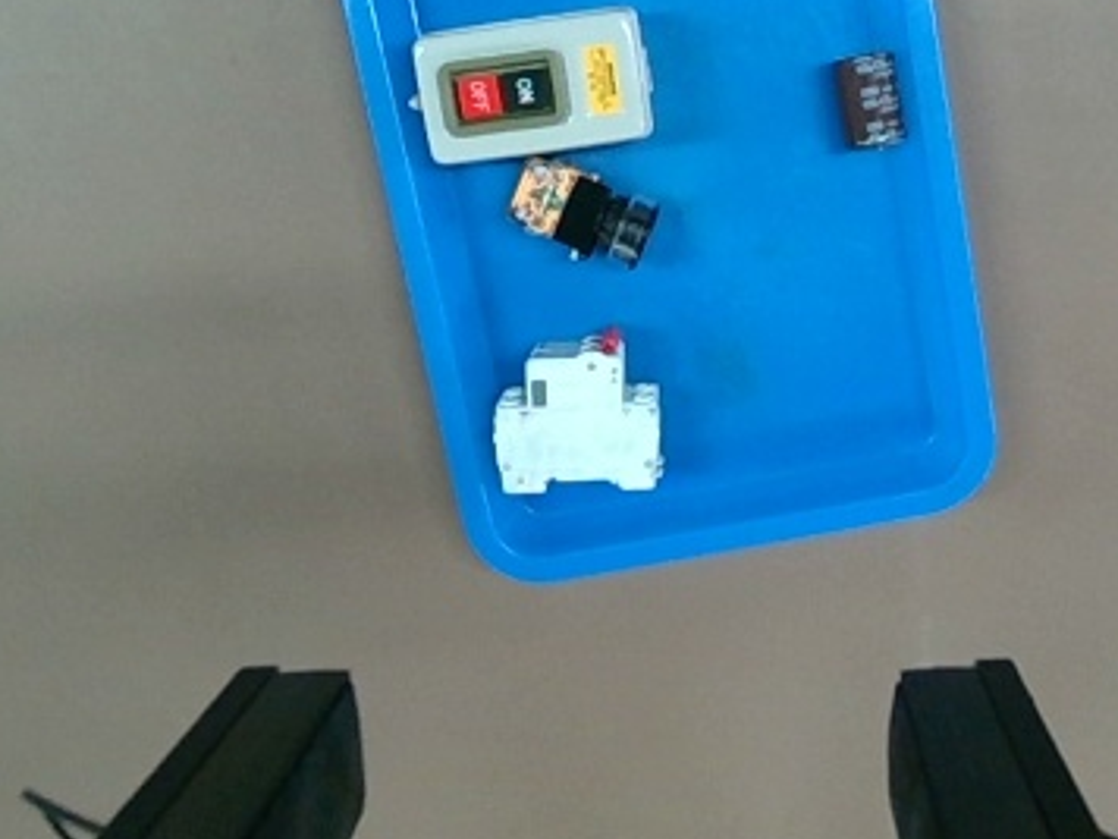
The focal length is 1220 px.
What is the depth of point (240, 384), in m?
0.612
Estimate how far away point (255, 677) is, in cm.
19.2
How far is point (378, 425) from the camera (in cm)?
61.7
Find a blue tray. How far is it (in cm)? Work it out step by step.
Pixel: (796, 312)
Edge pixels: (403, 252), (953, 152)
Apparent span = √((953 - 403)² + (252 - 152)²) = 559 px
True span ≈ 26.1 cm
Distance from the camera = focal length · true span / apparent span = 1220 · 26.1 / 559 = 57.0 cm
